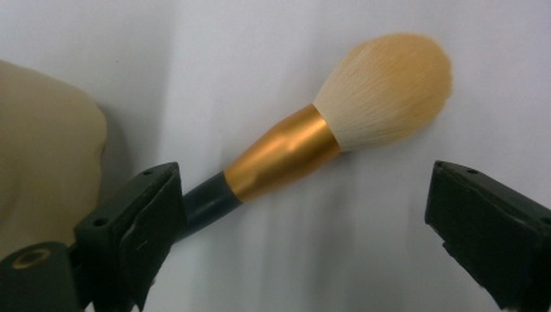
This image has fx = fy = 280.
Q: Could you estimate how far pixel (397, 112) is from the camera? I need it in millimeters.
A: 95 mm.
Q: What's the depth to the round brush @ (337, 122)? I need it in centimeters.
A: 10.0 cm.
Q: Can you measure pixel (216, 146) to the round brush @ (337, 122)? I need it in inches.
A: 2.3 in.
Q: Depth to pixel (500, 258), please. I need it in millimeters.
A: 65 mm.
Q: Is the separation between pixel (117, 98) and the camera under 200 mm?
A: Yes.
